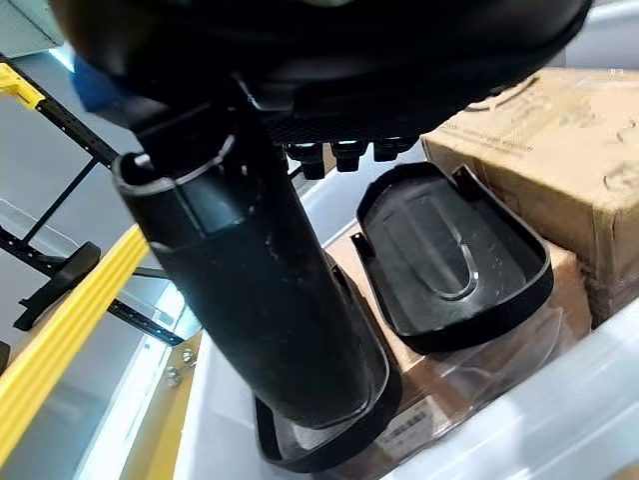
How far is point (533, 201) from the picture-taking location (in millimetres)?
234

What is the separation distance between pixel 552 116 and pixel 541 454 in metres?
0.267

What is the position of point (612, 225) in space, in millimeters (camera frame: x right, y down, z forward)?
(179, -14, 182)

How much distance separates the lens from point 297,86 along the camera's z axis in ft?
0.170

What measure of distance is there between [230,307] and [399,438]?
0.229m

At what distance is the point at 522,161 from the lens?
0.802 ft

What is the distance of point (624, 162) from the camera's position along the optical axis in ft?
0.637

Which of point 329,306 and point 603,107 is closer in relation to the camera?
point 329,306

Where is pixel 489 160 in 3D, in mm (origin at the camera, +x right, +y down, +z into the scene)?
(152, -77, 267)

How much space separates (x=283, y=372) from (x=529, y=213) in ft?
0.837

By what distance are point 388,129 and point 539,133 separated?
0.264 meters

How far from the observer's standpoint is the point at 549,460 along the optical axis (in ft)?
0.363

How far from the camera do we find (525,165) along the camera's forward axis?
0.240 metres

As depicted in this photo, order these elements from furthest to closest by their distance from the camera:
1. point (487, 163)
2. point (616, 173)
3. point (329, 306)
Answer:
point (487, 163), point (616, 173), point (329, 306)

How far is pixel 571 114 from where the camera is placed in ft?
0.812

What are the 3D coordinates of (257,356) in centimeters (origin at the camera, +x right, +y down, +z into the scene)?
(-1.4, 2.4, 6.7)

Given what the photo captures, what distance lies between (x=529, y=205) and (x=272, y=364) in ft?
0.836

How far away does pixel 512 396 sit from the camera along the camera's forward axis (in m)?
0.130

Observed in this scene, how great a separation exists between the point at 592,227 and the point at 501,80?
0.200m

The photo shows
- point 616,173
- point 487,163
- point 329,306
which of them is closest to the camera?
point 329,306

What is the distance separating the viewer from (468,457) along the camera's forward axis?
0.124 m

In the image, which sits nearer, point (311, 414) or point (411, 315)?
point (311, 414)

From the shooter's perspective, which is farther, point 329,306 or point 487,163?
point 487,163
